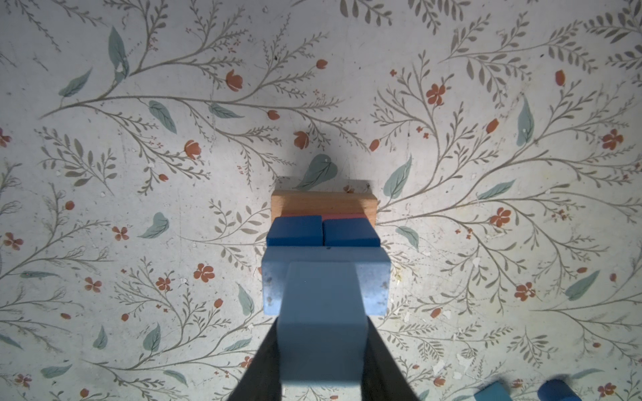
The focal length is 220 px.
Seen from the camera, point (x=189, y=381) lies further off than point (x=204, y=13) by about 0.079 m.
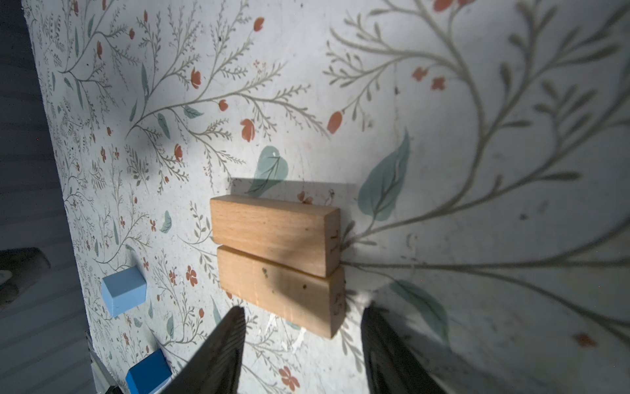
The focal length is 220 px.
Seen from the camera, point (x=252, y=218) lies further off than point (x=502, y=25) by about 0.049 m.
